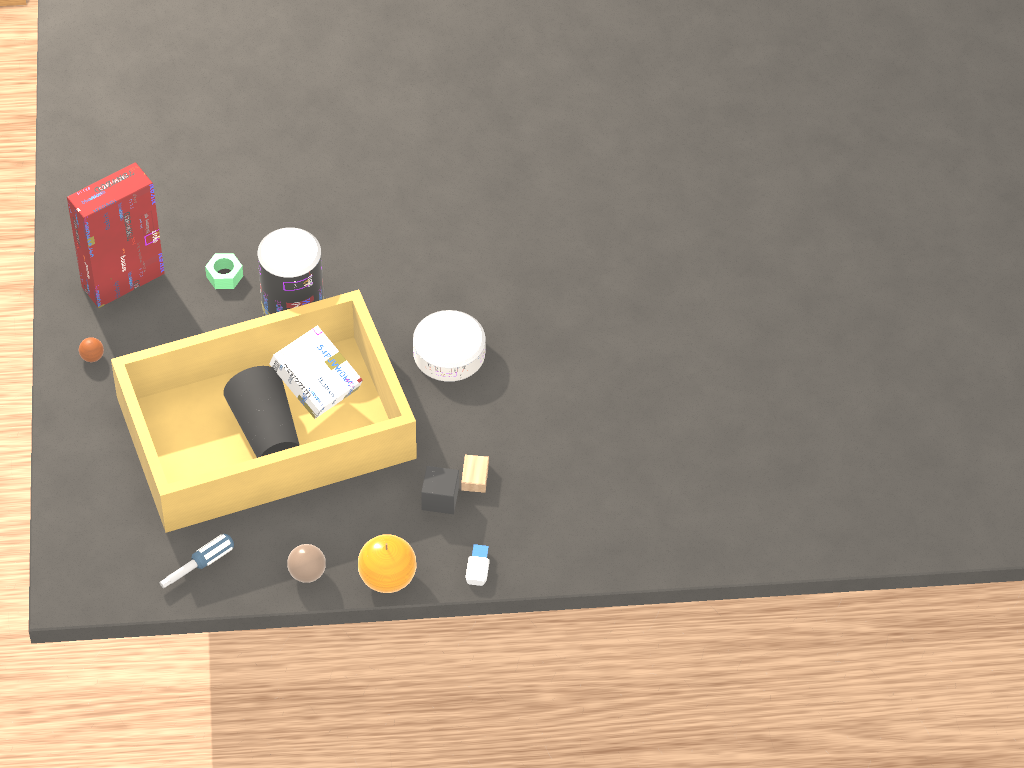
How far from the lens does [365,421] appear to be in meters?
3.35

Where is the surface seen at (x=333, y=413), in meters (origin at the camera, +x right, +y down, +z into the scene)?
(-0.208, 0.034, 3.358)

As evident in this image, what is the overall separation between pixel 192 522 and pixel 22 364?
1083mm

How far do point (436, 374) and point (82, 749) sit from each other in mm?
871

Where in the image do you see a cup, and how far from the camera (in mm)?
[262,410], 3281 mm

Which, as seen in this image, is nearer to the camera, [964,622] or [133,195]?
[133,195]

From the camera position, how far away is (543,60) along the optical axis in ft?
12.11

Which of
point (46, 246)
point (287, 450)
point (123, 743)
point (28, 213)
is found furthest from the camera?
point (28, 213)

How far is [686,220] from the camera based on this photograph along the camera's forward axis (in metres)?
3.54

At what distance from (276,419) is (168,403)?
0.16 metres

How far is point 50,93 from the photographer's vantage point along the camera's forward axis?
3644 mm

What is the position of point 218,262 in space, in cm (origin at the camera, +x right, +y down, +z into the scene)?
(-35.3, -14.6, 347.1)

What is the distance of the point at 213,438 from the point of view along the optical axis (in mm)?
3335

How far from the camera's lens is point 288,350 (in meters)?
3.31

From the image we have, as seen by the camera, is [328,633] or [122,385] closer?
[122,385]

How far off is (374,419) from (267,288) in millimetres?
200

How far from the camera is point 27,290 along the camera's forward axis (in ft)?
14.27

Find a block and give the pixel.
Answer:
[475,473]

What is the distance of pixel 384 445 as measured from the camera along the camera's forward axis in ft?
10.77
